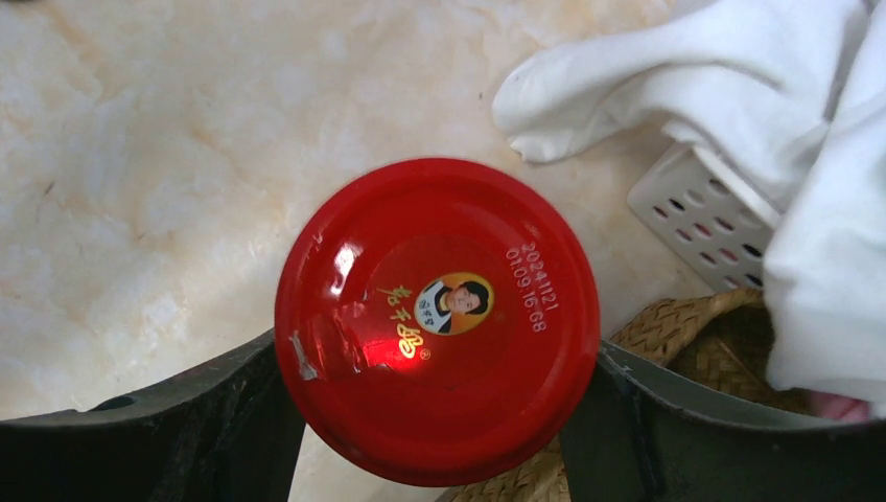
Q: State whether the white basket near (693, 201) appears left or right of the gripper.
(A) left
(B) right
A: B
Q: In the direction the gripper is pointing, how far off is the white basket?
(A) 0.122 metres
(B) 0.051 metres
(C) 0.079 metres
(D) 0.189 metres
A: B
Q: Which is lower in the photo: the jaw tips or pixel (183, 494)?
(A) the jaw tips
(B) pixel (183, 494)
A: B
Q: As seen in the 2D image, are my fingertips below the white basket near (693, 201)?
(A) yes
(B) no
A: A
